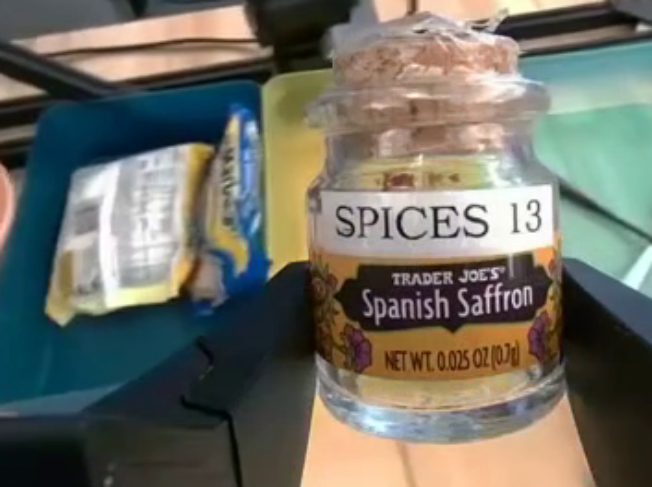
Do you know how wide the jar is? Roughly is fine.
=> about 36 millimeters
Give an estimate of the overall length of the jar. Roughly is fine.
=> about 63 millimeters
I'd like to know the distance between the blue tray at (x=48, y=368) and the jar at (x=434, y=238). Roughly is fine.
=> about 444 millimeters
